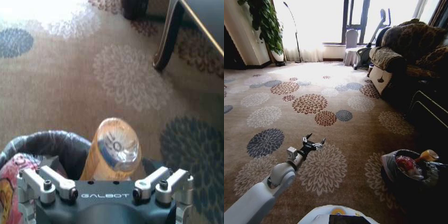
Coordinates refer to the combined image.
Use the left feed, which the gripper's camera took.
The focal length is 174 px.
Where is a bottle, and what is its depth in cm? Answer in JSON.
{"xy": [113, 147], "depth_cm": 19.9}
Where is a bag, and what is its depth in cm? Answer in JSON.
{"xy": [6, 192], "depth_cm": 24.4}
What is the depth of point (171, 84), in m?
0.944
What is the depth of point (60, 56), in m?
0.973
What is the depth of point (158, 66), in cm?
98.1
